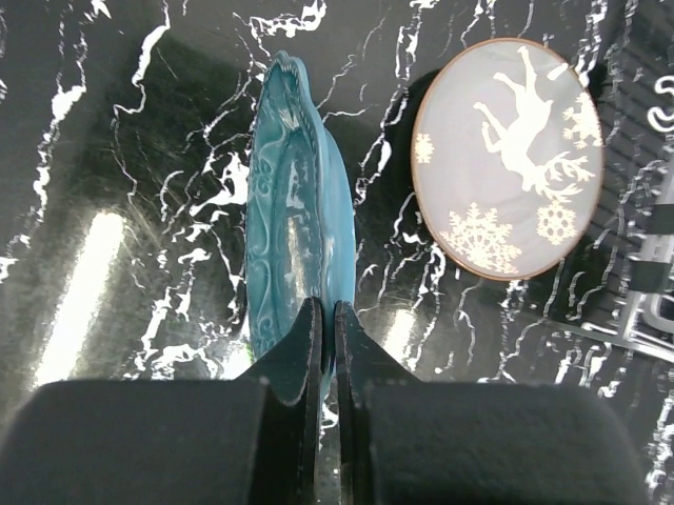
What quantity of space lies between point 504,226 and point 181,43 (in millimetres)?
312

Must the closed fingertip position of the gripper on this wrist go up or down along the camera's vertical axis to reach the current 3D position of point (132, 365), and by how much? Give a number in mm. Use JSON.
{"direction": "down", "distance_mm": 63}

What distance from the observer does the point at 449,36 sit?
0.369 metres

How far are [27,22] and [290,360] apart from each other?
12.51 inches

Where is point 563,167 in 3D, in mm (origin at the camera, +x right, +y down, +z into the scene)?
(221, -87, 399)

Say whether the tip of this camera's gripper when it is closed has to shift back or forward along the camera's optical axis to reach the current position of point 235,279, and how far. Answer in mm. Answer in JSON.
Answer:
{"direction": "forward", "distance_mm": 177}

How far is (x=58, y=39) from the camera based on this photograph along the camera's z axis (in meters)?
0.274

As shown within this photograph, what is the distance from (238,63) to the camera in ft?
1.026

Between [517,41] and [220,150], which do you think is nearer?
[220,150]

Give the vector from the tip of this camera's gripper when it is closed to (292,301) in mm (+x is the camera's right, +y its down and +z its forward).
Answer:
(-15, -2, 4)

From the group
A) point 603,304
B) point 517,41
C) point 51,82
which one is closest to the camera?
point 51,82

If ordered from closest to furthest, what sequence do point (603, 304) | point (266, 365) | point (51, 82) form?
1. point (266, 365)
2. point (51, 82)
3. point (603, 304)

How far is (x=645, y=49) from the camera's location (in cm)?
44.9

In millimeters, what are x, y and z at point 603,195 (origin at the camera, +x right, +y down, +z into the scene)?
(292, -67, 447)

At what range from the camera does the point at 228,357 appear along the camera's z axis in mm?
330

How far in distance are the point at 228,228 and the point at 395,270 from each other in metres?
0.151

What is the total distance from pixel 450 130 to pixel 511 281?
168mm

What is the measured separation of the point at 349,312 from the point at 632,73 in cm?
50.3

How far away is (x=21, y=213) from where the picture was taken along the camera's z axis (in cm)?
27.6

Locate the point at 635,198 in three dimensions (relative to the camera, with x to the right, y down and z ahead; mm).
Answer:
(339, -66, 463)

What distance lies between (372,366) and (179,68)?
29.5 cm

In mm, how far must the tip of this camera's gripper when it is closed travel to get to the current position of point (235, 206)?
198

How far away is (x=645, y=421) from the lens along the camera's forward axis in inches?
19.77

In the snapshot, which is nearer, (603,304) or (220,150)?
(220,150)

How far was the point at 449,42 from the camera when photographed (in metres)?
0.369

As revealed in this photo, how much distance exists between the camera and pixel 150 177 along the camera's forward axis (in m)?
0.300
